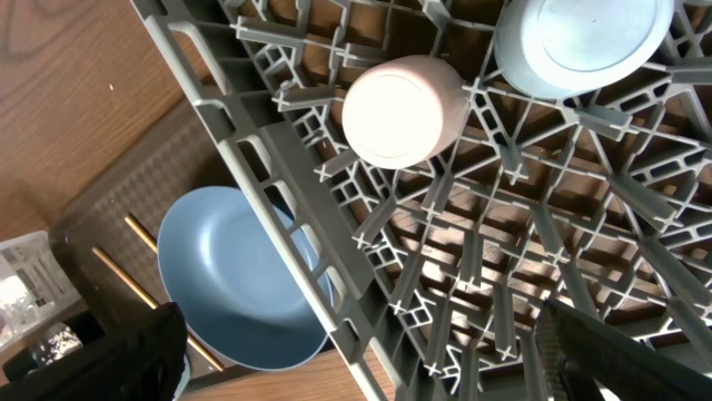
| the spot at pixel 339,269 depth (from camera) | 29.6cm |
| the spot at pixel 78,357 range from camera | 6.4cm |
| the spot at pixel 644,104 z-depth | 23.0cm |
| farther from viewpoint the spot at pixel 176,84 vs the spot at pixel 581,106 | the spot at pixel 176,84 |
| the spot at pixel 255,195 z distance from camera | 25.4cm |
| distance from camera to the spot at pixel 535,252 | 29.1cm |
| straight-line distance the spot at pixel 176,84 to the spot at pixel 78,357 | 36.2cm |
